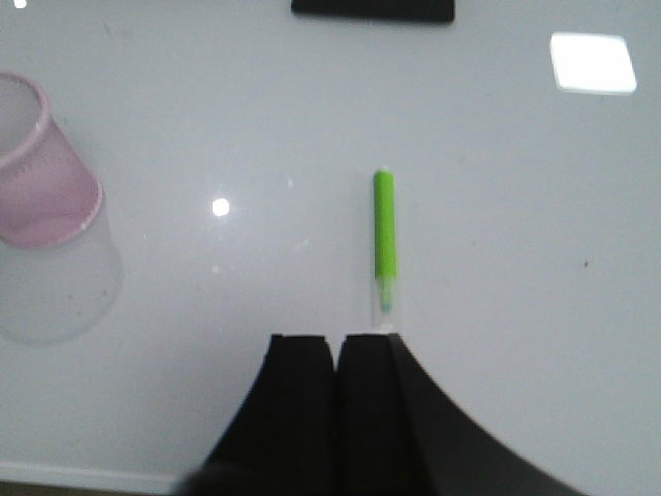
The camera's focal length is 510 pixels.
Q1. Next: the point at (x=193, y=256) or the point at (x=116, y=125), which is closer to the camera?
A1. point at (x=193, y=256)

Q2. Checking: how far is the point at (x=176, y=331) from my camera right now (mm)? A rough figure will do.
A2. 347

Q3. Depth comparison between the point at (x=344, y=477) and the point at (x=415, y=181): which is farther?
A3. point at (x=415, y=181)

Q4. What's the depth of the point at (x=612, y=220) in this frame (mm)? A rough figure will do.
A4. 387

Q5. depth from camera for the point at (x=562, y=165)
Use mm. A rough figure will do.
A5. 411

